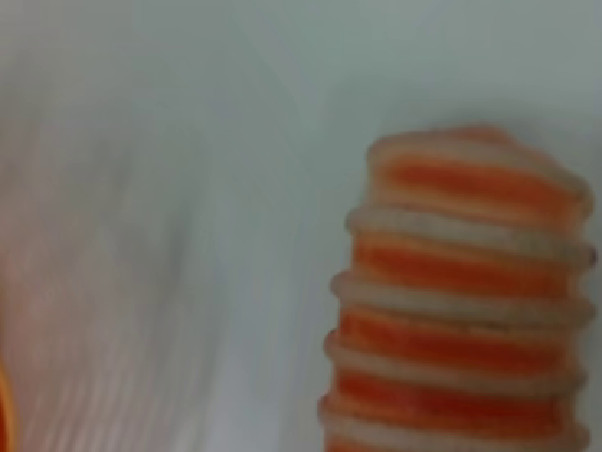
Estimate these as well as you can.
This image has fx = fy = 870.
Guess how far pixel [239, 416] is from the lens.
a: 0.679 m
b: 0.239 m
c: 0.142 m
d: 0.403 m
b
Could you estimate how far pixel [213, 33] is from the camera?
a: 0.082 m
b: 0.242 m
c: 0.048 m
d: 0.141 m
b
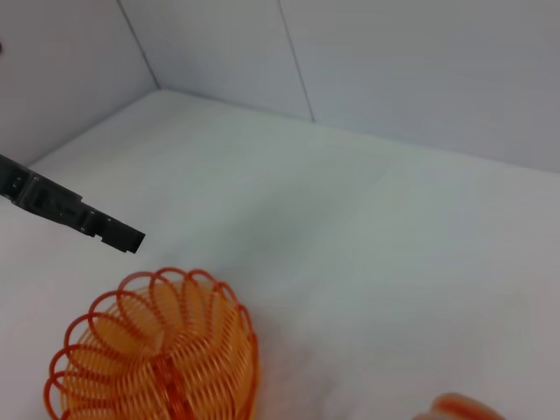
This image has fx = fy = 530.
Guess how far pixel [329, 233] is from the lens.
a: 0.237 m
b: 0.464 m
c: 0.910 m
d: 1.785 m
b
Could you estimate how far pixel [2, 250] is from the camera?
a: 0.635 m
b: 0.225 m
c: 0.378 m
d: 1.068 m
a
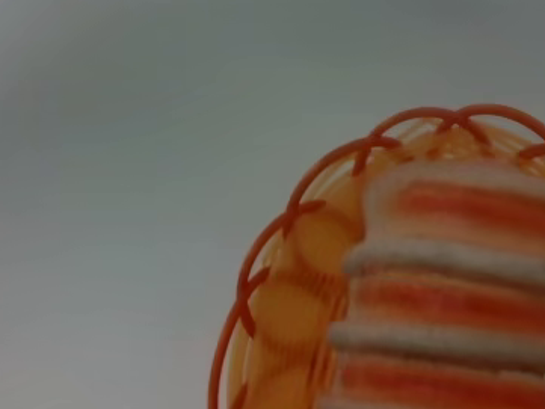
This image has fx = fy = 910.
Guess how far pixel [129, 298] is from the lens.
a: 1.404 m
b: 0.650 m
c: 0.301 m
c
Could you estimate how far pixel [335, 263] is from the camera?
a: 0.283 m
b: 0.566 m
a
